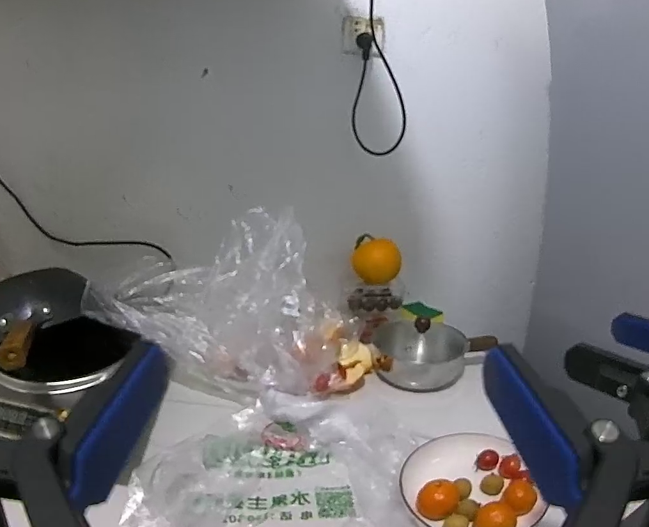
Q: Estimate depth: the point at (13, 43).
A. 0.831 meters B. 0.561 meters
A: B
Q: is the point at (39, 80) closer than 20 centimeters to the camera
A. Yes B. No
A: B
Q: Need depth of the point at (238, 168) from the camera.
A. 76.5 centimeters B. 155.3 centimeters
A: A
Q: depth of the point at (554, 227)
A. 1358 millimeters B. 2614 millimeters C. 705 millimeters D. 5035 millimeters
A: C
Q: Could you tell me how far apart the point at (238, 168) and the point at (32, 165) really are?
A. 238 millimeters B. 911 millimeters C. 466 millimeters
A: C
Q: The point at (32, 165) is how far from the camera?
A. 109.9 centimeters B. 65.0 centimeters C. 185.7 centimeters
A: B
